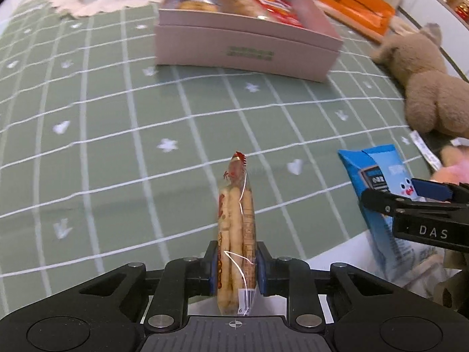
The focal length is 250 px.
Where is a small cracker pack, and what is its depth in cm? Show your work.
Pixel: (236, 255)
Endpoints: (218, 233), (255, 233)
Span in the image = 255 - 218 = 37 px
Actual span ≈ 2.1 cm
Distance = focal length × actual span / span in the image = 250 × 2.1 / 37 = 14.2 cm
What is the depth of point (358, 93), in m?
0.299
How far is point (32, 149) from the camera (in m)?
0.176
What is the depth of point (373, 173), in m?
0.231
